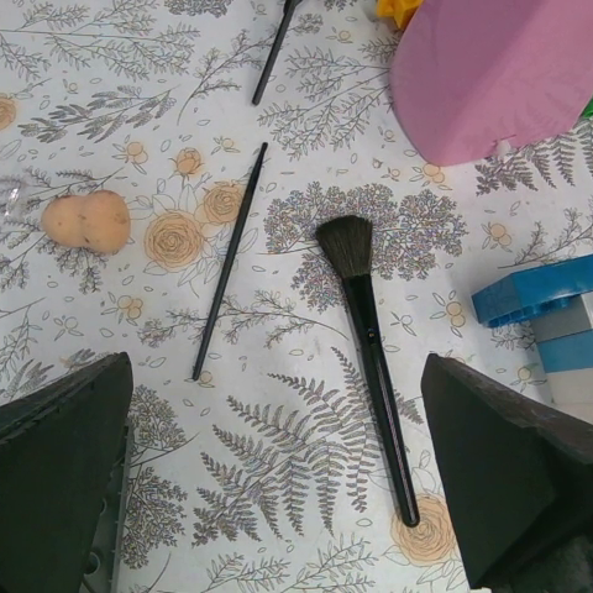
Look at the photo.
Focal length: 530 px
With pixel rows counted downward from the top edge, which has the smaller row number, the big black makeup brush at 368,334 or the peanut-shaped peach sponge at 87,220? Answer: the peanut-shaped peach sponge
Would pushing the big black makeup brush at 368,334 to the right, as seen from the camera, move it toward the peanut-shaped peach sponge at 87,220? Answer: no
Which of the image's two halves, right or left, should you print if you want the peanut-shaped peach sponge at 87,220 out of the print? Answer: right
With a horizontal ruler's zero at the left edge of the photo, which has the smaller reading, the big black makeup brush at 368,334 or the thin black pencil at 229,261? Answer: the thin black pencil
